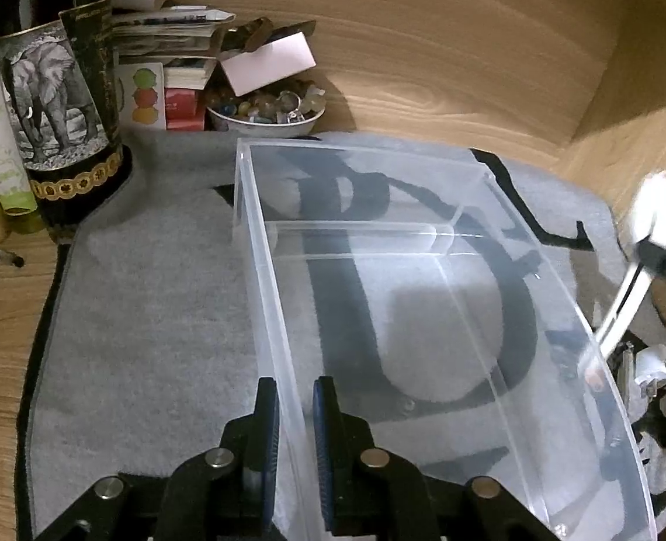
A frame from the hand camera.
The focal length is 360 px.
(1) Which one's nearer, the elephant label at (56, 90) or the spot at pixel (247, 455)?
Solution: the spot at pixel (247, 455)
